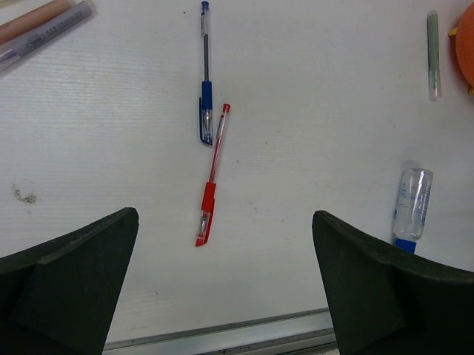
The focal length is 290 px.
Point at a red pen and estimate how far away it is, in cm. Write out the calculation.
Location: (208, 199)
Endpoints: (201, 245), (224, 103)
Size in the image = √((224 - 201)² + (245 - 103)²) = 144 px
Actual size ≈ 14.8 cm
Distance = focal length × actual size / size in the image = 290 × 14.8 / 144 = 29.8 cm
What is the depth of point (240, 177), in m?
0.308
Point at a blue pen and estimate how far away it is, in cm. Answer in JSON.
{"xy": [206, 86], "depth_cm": 29.2}
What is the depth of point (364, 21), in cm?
36.0
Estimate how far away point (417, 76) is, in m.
0.384
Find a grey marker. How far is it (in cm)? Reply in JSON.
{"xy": [20, 47], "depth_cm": 24.6}
